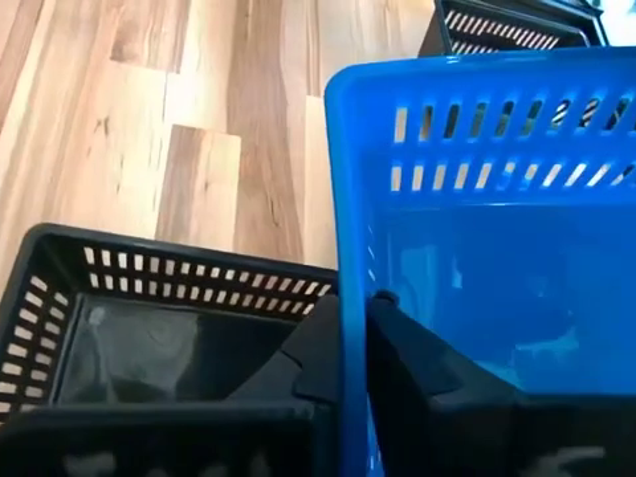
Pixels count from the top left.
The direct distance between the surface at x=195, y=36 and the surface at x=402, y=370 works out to 300 mm.
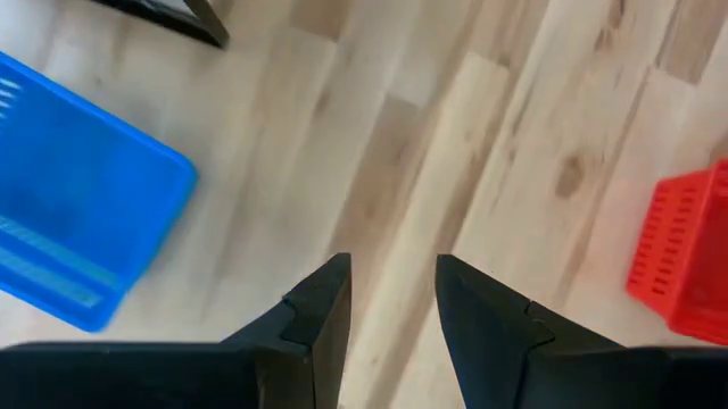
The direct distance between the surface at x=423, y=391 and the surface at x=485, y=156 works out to 189 mm.
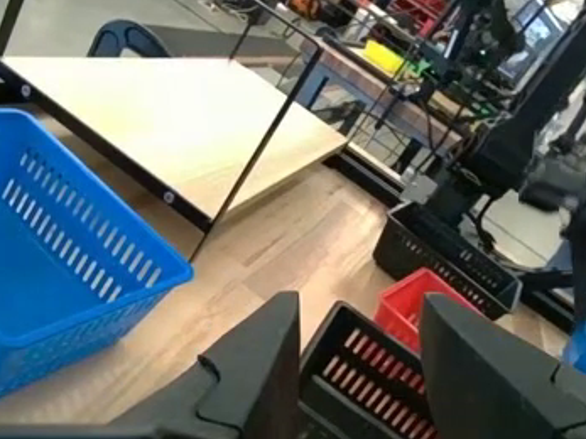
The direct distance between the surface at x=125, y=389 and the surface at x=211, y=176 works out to 194 mm.
